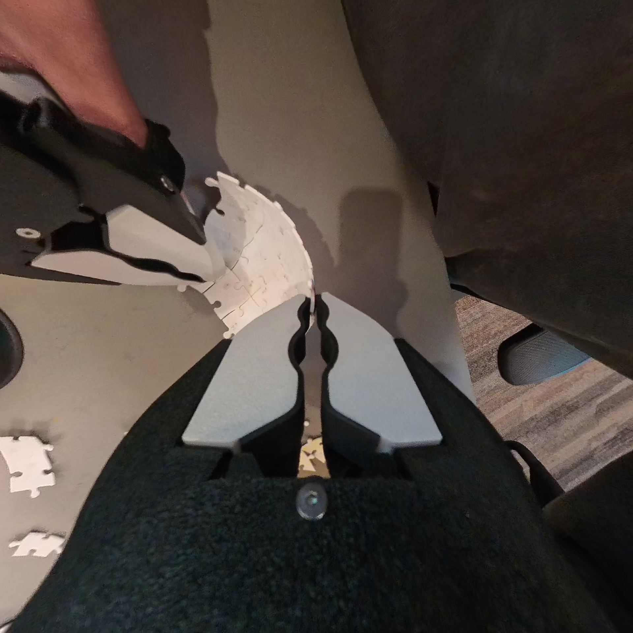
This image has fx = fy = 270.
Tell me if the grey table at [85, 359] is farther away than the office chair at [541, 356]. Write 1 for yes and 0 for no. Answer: 0
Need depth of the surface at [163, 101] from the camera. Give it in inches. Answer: That's 6.2 inches.
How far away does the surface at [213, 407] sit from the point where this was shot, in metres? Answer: Depth: 0.071 metres.
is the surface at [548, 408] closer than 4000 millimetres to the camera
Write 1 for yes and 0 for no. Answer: 1
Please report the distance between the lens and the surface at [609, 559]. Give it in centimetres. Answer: It's about 16.2 centimetres away.
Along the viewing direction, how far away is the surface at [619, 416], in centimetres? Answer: The surface at [619, 416] sits about 194.4 centimetres away.
